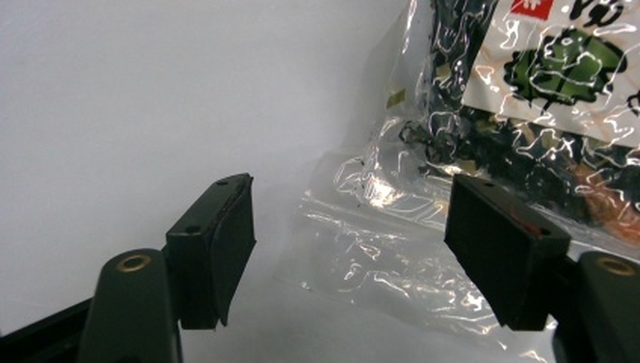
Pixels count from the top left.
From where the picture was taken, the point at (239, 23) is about 19.1 cm away.
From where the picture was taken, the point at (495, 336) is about 10.9 cm away.
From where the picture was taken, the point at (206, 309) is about 6.8 cm away.
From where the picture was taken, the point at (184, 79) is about 16.9 cm away.
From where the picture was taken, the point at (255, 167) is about 14.7 cm away.
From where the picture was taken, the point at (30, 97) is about 15.7 cm away.
